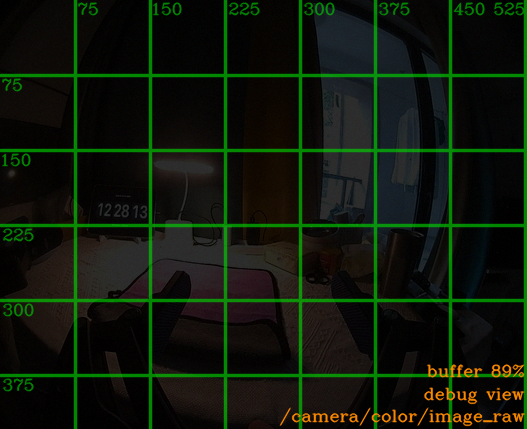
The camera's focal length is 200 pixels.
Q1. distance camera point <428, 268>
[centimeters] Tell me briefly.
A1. I'd say 87.7 cm.

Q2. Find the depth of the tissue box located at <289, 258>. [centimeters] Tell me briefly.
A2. Roughly 49.7 cm.

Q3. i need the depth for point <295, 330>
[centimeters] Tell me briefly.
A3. That's 28.4 cm.

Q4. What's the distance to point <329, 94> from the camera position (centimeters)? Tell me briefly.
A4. The camera is 205.2 cm from point <329, 94>.

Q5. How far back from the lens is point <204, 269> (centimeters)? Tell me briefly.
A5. It's 46.6 cm away.

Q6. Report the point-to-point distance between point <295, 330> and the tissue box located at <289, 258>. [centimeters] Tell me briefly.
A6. Close to 22.7 cm.

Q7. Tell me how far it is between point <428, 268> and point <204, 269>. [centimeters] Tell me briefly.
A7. The distance is about 122.0 cm.

